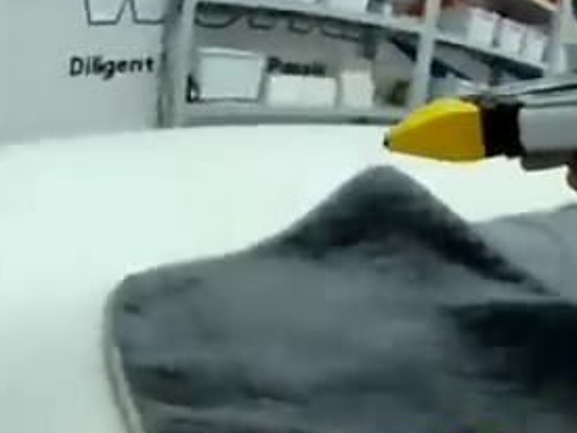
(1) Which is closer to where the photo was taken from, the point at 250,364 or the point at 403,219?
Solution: the point at 250,364
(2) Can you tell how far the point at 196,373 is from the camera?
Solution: 21.8 cm
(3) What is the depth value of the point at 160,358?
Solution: 22.7 cm
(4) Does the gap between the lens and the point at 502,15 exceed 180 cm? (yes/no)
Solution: yes
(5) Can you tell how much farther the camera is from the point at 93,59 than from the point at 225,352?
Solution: 208.1 cm
